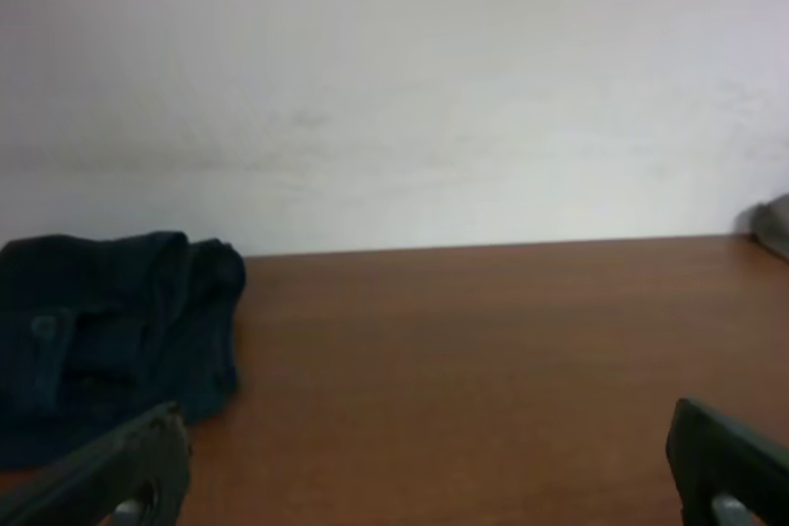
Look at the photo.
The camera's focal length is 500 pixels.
Would the gripper have to move left or right to meet the dark garment at (89,335)?
left

What's the depth of the dark garment at (89,335) in this frame (inches)? No need to be exact.
approximately 15 inches

